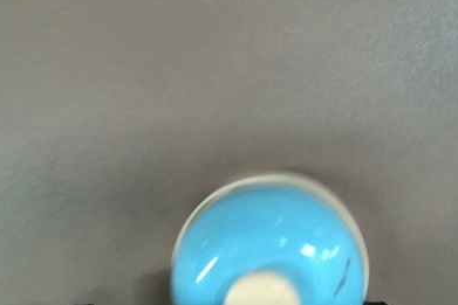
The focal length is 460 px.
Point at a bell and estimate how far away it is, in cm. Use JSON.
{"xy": [268, 295], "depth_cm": 12.6}
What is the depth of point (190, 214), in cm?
16.1
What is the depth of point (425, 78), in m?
0.152
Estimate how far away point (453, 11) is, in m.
0.150
